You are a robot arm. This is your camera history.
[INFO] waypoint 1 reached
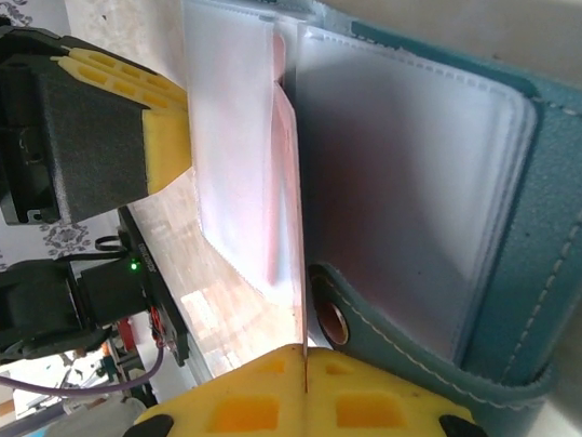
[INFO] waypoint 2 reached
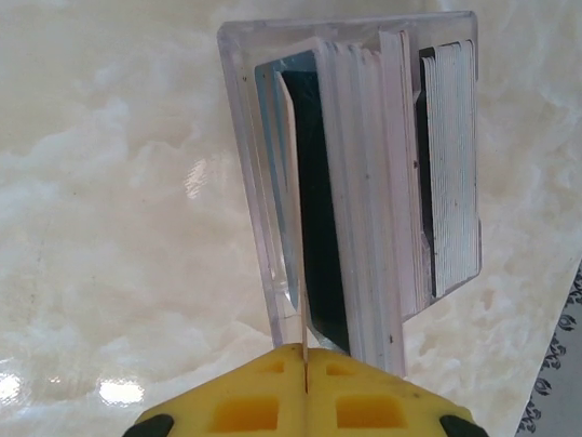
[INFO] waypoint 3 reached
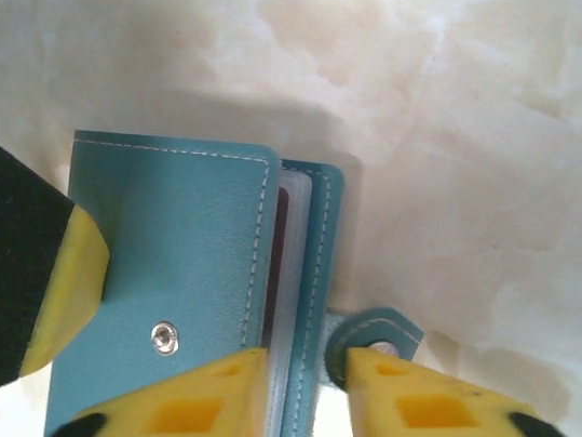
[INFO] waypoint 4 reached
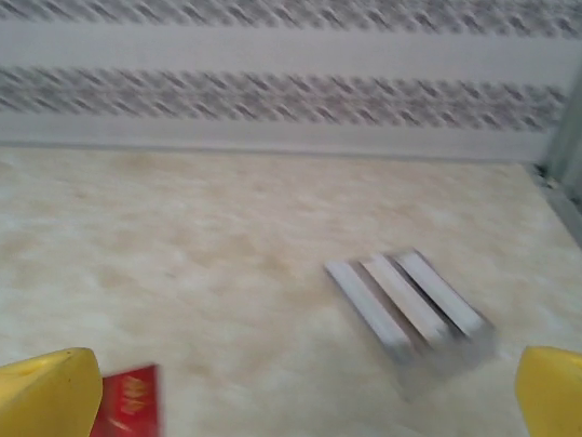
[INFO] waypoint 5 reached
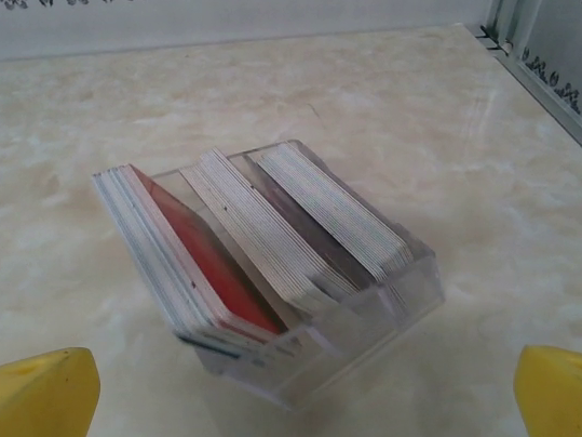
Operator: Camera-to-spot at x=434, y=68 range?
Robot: 15 inches.
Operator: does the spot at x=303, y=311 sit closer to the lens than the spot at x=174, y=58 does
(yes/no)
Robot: Yes.
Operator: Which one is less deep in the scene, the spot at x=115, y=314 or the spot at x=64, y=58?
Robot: The spot at x=115, y=314.
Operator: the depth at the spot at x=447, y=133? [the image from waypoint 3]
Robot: 4 inches.
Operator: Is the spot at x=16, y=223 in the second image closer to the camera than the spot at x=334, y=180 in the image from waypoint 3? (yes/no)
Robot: No.
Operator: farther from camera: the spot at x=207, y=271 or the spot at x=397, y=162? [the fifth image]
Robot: The spot at x=397, y=162.
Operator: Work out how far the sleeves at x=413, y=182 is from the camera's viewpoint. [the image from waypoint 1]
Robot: 3 inches.
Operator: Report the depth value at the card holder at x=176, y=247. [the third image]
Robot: 4 inches.
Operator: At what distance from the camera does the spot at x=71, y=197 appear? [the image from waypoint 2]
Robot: 6 inches.
